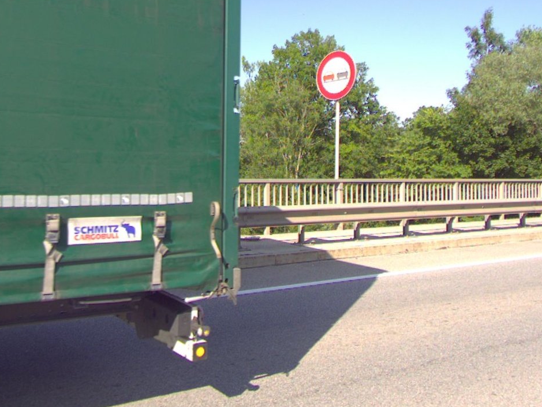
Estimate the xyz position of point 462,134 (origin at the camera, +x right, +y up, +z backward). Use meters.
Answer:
(13.19, 4.75, -42.63)

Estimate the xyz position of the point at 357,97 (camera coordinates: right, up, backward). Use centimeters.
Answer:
(908, 1109, -6360)

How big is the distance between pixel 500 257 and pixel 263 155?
756 cm

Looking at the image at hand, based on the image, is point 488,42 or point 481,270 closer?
point 481,270

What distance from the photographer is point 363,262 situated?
28.5 feet

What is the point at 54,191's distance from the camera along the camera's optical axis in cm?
257

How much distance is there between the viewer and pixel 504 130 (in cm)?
4485

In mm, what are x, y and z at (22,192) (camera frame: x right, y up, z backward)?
(-1104, 44, -2390)

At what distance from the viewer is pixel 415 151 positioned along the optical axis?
4523 centimetres

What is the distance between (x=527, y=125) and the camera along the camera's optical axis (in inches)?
1754

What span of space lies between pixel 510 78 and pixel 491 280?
3717 centimetres

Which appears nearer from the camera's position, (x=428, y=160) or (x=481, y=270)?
(x=481, y=270)

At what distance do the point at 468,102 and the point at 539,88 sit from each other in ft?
16.1

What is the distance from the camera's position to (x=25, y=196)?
7.90 feet

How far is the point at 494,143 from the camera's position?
43394 millimetres

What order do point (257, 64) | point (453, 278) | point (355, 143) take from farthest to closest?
point (355, 143)
point (453, 278)
point (257, 64)

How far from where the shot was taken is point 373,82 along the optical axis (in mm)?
68013

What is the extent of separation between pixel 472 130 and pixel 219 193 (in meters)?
42.1

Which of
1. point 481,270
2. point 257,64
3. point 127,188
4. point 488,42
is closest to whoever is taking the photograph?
point 127,188

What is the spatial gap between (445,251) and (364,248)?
1.37 metres

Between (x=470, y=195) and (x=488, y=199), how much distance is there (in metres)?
0.78

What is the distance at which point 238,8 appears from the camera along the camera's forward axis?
10.3ft

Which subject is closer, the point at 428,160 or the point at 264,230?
the point at 264,230
